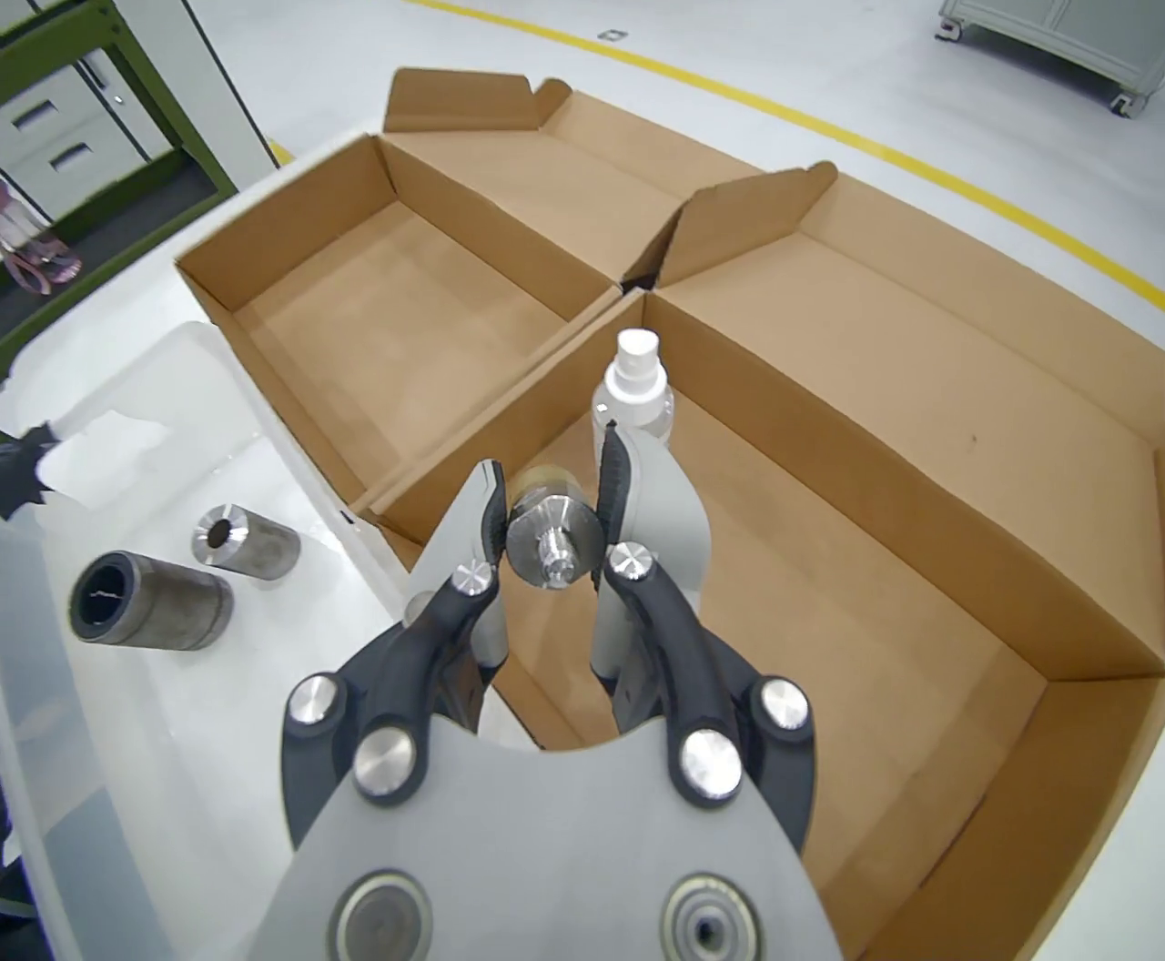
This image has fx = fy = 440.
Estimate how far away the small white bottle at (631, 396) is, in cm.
19.5
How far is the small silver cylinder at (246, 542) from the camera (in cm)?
27.0
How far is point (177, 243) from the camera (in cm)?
47.5
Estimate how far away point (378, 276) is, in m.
0.402
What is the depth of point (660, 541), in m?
0.099
